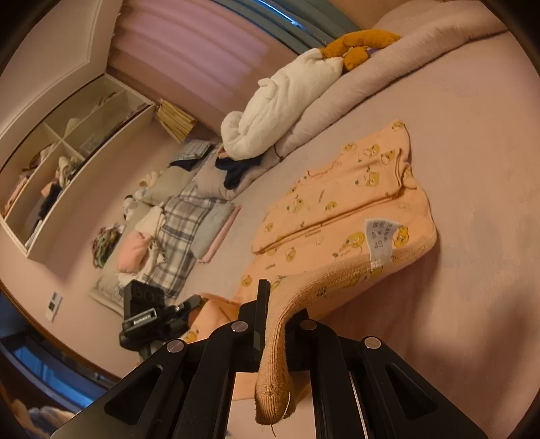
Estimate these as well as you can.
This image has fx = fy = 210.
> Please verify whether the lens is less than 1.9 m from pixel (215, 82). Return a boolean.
True
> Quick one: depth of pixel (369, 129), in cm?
It's roughly 33 cm from the lens.
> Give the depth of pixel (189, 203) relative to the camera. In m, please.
Maybe 1.05 m.
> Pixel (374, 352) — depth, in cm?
It's roughly 6 cm from the lens.
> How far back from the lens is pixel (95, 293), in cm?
Roughly 93 cm from the viewpoint.
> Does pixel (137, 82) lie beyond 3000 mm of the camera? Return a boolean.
False
